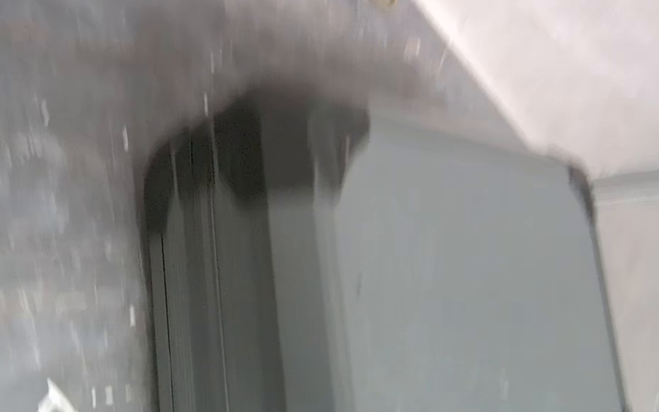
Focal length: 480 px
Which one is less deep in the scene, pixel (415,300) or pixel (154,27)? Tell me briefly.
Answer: Pixel (415,300), I think.
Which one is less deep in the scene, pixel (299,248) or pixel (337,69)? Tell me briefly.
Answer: Pixel (299,248), I think.
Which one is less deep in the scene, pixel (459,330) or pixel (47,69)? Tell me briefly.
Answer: Pixel (47,69), I think.
